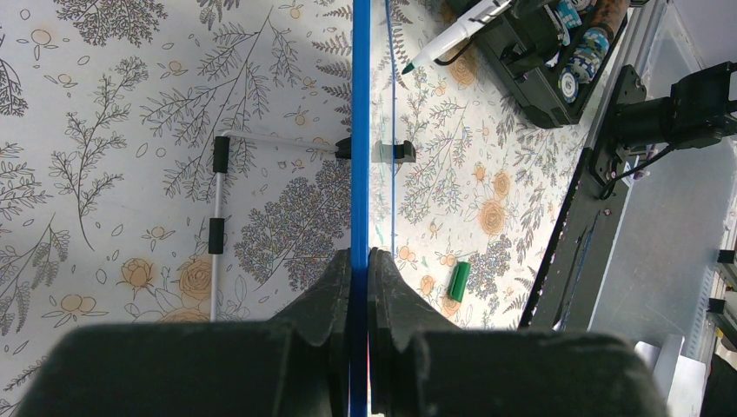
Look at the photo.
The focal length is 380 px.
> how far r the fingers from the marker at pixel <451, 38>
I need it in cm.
Something like 11.6 cm.
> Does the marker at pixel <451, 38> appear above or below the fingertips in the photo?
The marker at pixel <451, 38> appears above the fingertips in the photo.
